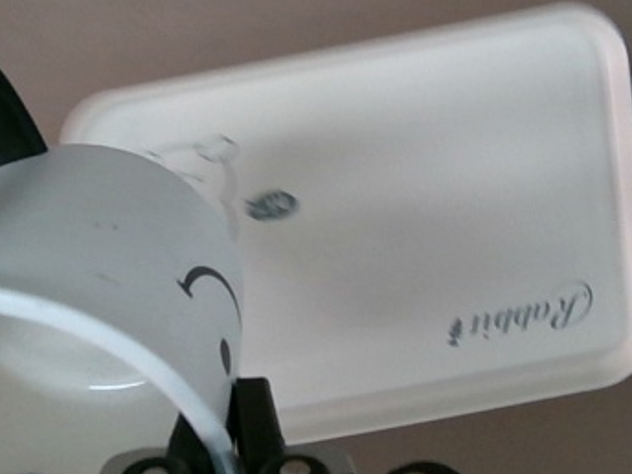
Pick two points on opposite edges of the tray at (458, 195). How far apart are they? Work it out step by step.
True size: about 22.4 cm
Opposite edges: (335, 49), (407, 424)
Size in the image = sqrt((407 - 335)^2 + (424 - 49)^2) = 382 px
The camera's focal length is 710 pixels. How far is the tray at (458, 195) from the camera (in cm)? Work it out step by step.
Distance = focal length * true size / size in the image = 710 * 22.4 / 382 = 41.6 cm
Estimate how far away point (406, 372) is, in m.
0.418
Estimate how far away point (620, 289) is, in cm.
41.1
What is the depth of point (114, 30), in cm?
38.2
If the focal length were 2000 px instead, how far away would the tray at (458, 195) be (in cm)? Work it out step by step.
Distance = focal length * true size / size in the image = 2000 * 22.4 / 382 = 117.3 cm
